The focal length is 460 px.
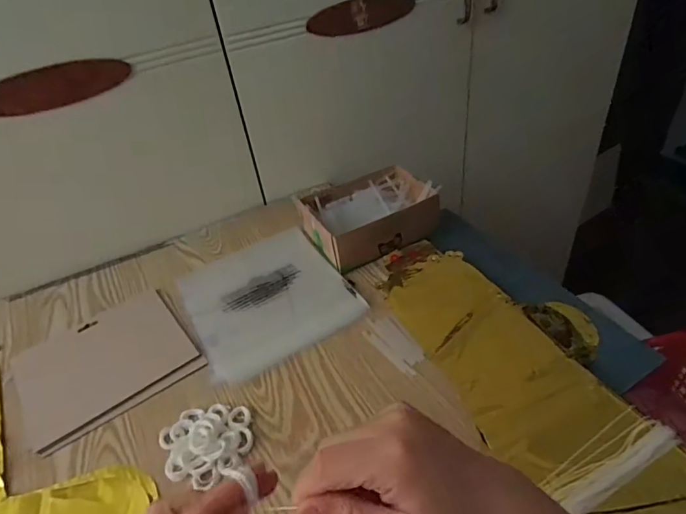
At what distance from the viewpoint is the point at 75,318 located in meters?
0.675

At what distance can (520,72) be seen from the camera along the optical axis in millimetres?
915

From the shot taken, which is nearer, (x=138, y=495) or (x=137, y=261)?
(x=138, y=495)

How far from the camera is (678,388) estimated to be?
2.930ft

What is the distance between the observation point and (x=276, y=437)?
497 millimetres

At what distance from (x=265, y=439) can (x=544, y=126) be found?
2.716 ft

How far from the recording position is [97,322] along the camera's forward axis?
0.664 meters

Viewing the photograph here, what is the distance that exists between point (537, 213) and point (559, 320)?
502 mm

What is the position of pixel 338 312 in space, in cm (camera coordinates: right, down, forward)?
(-0.6, 7.6, 62.1)

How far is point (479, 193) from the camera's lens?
1.105 m

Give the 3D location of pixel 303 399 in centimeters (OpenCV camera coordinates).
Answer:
(-4.5, 16.3, 52.8)

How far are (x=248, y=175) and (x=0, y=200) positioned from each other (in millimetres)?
359

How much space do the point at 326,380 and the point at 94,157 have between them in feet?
1.624

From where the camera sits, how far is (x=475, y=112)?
3.289 feet

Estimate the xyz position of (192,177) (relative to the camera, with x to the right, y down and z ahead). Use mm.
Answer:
(-248, -132, 769)

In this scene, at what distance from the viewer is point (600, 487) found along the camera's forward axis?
0.421 metres

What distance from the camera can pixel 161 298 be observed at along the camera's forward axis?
687 millimetres

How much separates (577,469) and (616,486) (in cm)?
3.4

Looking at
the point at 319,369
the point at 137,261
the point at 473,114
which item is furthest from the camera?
the point at 473,114

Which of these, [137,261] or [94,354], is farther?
[137,261]

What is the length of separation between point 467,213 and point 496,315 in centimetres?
58.4

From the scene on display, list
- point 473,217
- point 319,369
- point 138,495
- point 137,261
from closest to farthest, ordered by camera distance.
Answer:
point 138,495
point 319,369
point 137,261
point 473,217

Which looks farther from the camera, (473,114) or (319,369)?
(473,114)
